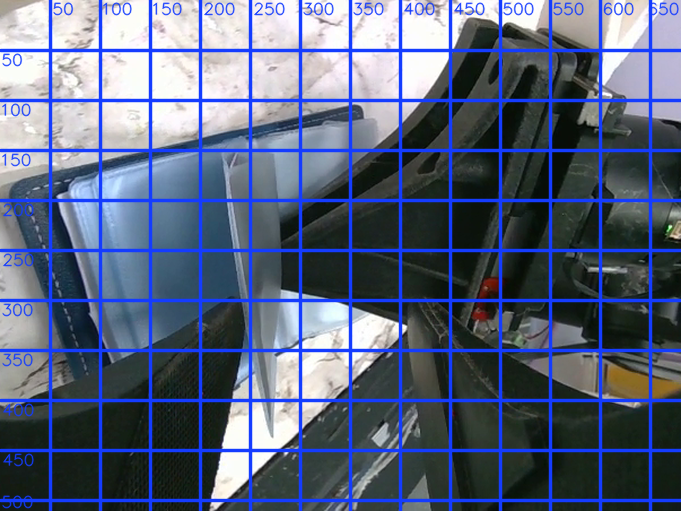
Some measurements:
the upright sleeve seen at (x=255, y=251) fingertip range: 0.028 m
